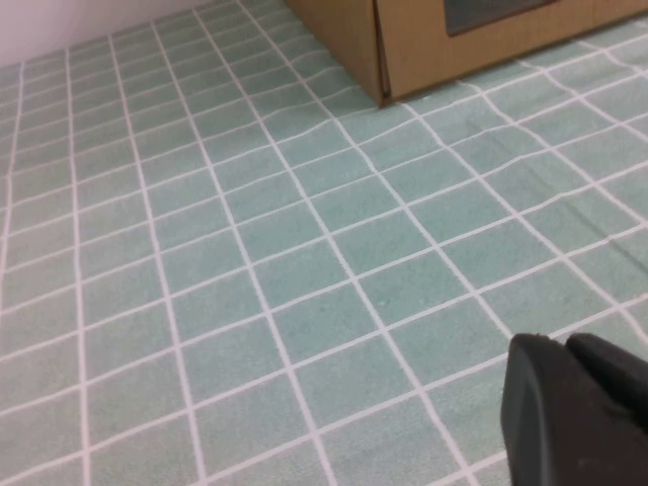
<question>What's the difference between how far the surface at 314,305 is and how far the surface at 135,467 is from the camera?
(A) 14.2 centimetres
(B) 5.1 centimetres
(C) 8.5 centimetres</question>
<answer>(B) 5.1 centimetres</answer>
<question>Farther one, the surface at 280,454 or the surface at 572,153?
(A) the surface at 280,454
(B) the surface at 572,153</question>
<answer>(B) the surface at 572,153</answer>
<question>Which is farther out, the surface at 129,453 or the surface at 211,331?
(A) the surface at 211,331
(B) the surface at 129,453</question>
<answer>(A) the surface at 211,331</answer>
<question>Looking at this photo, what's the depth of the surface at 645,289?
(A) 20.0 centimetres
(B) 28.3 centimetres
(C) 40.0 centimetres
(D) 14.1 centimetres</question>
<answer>(B) 28.3 centimetres</answer>
